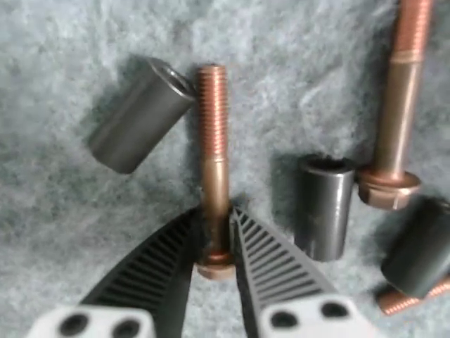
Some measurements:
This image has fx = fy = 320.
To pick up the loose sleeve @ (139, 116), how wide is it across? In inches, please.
0.7
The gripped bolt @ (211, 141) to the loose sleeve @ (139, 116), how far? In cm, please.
2.3
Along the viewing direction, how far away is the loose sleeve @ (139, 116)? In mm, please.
92
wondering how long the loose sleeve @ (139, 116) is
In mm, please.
36
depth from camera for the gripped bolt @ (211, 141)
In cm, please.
10.0
